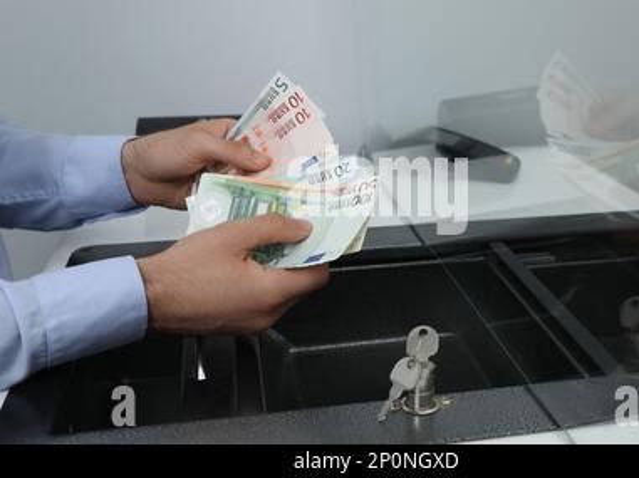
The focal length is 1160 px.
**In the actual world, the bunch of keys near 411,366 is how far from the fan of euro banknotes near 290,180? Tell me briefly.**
The distance is about 268 mm.

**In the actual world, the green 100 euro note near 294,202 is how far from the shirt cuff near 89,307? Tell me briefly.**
The distance is about 208 mm.

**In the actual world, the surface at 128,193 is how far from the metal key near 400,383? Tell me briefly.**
The distance is about 417 mm.

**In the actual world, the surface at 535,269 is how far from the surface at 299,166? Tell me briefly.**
The distance is about 222 mm.

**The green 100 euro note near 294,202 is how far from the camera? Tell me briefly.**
The green 100 euro note near 294,202 sits about 965 mm away.

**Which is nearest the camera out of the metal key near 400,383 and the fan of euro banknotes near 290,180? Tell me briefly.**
Going with the metal key.

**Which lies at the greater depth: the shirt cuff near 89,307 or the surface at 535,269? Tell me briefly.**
That would be the surface at 535,269.

